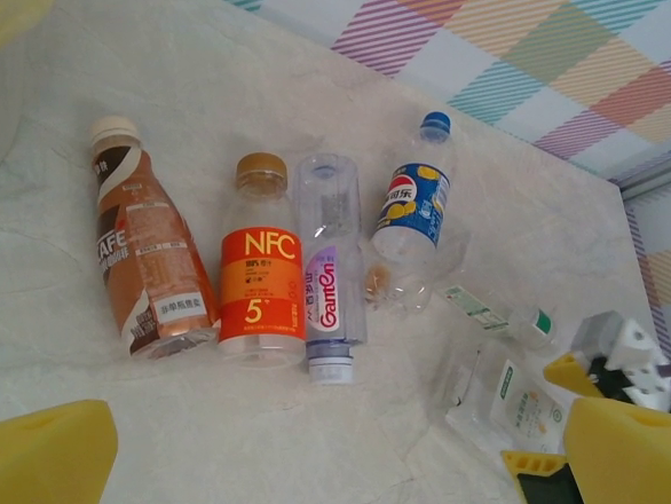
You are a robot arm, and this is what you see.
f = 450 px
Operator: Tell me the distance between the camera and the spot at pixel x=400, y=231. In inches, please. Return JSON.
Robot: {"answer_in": 15.0}
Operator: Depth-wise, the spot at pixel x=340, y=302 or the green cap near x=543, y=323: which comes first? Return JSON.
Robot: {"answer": "spot at pixel x=340, y=302"}
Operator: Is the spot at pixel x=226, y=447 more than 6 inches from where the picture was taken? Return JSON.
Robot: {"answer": true}
